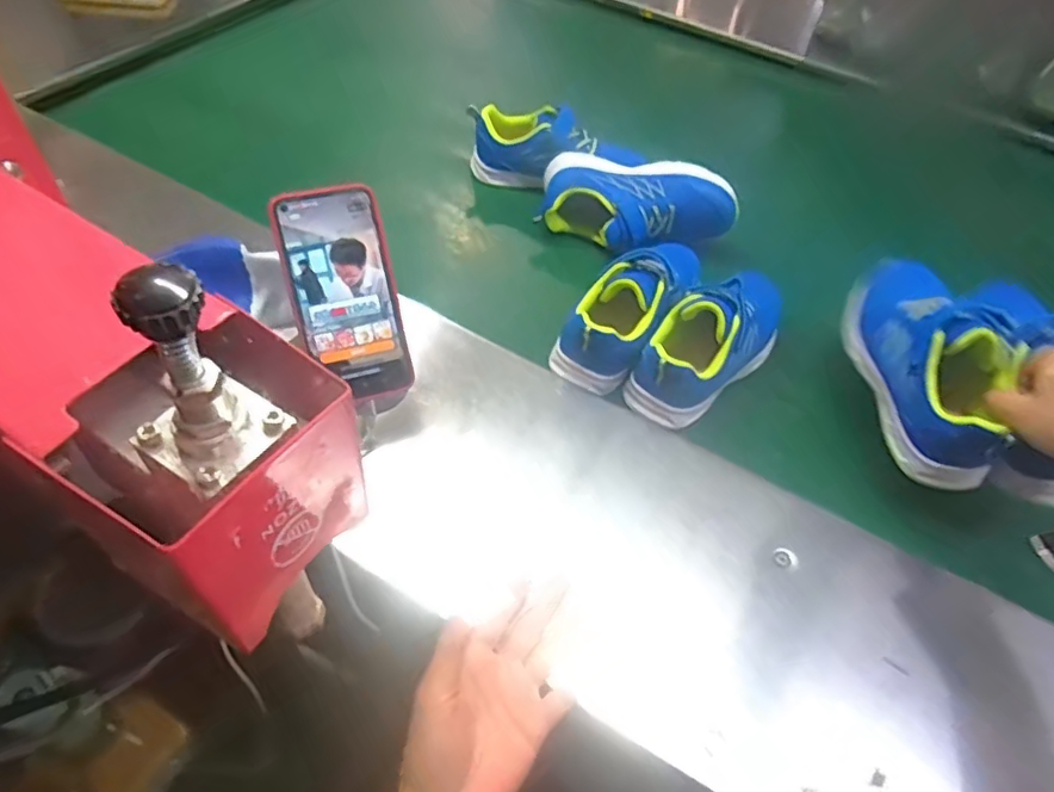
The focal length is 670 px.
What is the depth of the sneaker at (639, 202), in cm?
72.7
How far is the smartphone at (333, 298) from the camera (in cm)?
51.0
